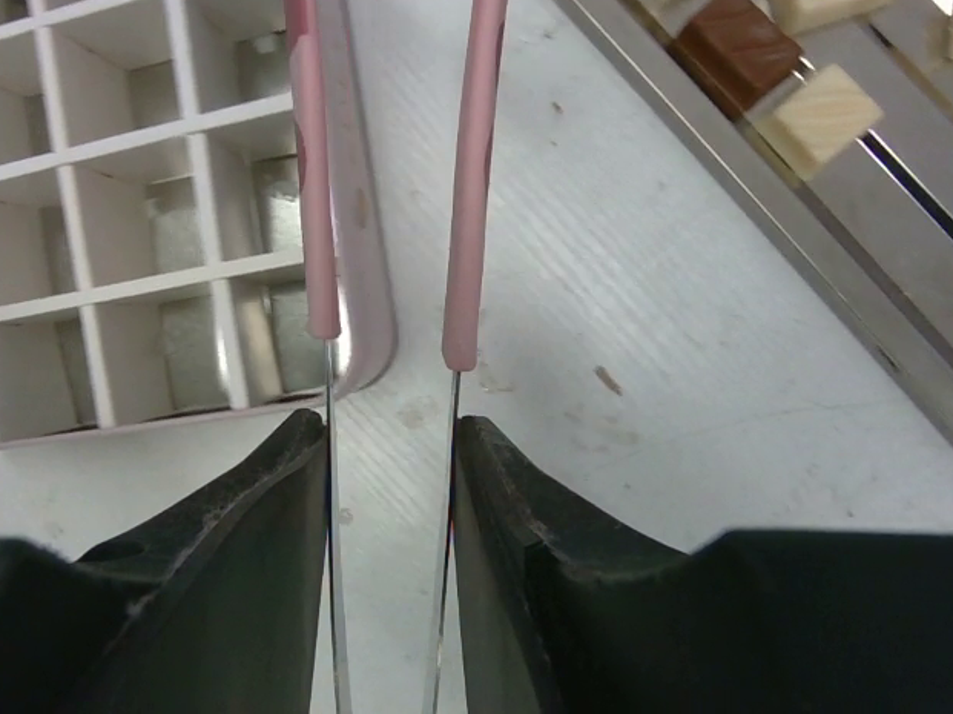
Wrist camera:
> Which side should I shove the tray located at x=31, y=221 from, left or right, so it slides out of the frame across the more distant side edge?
left
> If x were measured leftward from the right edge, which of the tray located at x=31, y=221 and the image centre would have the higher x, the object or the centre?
the object
